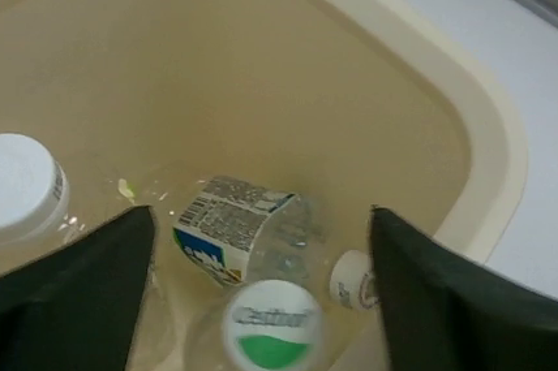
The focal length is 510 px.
Query: which way does the white-capped bottle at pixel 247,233 move in the image to get to the bin at pixel 151,25, up or down?
Result: up
Query: Looking at this image, would you say the cap at pixel 4,189 sits more than 0.2 m from the gripper's fingertips in a direct line?
Result: nope
Query: If the gripper were moved 0.17 m forward, would its fingertips stop short of the white-capped bottle?
Result: nope
